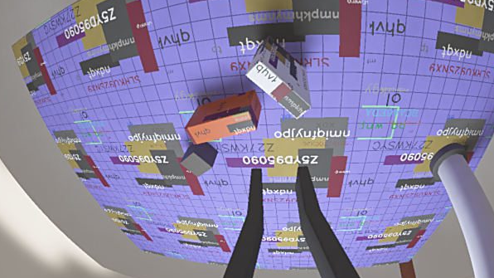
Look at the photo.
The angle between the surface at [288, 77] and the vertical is 0°.
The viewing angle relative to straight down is 39°.
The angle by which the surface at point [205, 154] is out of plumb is 1°.
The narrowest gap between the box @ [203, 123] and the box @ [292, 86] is 54 mm.
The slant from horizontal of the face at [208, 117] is 89°.
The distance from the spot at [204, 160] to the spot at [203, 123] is 97 mm.
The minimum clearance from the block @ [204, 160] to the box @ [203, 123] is 37 mm.
